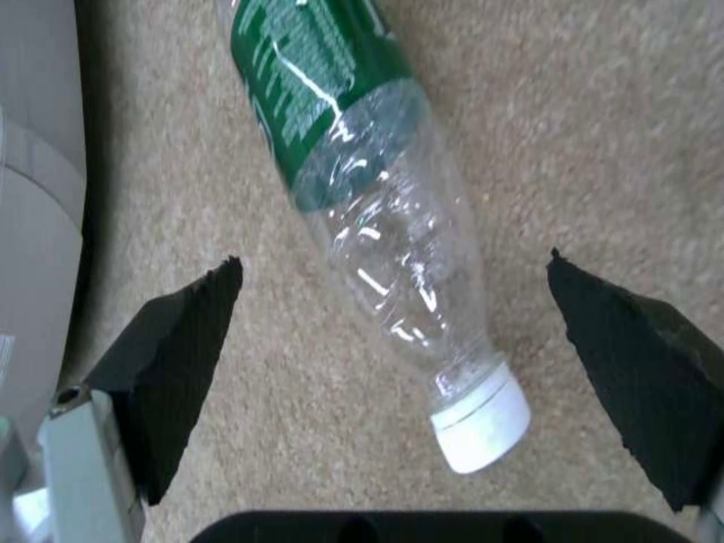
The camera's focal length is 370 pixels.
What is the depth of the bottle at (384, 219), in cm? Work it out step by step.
Actual size ≈ 5.2 cm
Edge pixels: (321, 246), (462, 186)
Size in the image = √((462 - 321)² + (246 - 186)²) = 153 px
Distance = focal length × actual size / size in the image = 370 × 5.2 / 153 = 12.6 cm
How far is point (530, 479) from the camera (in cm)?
14.9
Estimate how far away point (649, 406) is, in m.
0.08
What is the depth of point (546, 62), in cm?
13.8
